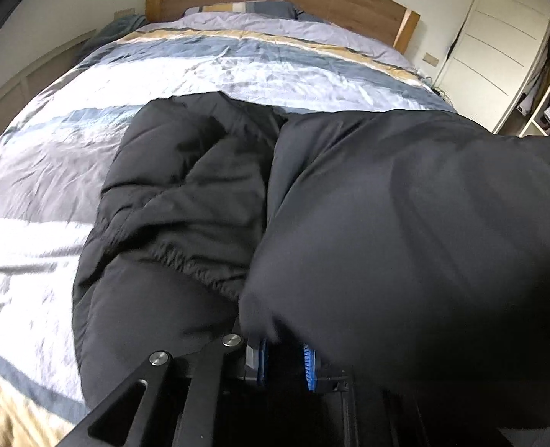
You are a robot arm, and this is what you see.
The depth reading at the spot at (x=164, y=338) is 8 cm.
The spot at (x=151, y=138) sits 14 cm from the camera.
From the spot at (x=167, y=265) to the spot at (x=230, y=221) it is 4 cm.
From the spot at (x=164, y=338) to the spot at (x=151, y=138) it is 13 cm.
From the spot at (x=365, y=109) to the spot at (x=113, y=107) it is 52 cm.
